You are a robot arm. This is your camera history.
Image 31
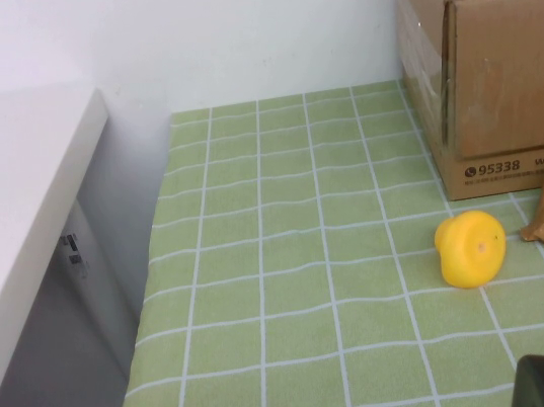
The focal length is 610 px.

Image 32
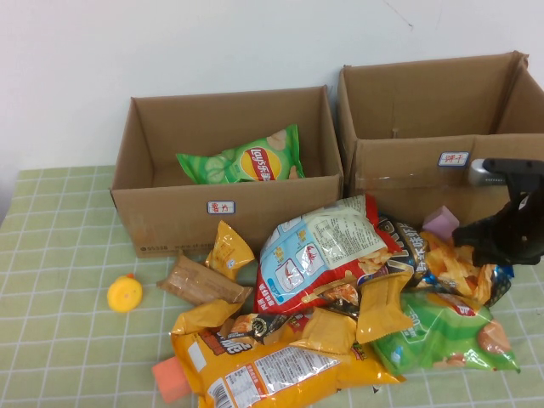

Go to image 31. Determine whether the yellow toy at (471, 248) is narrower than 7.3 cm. Yes.
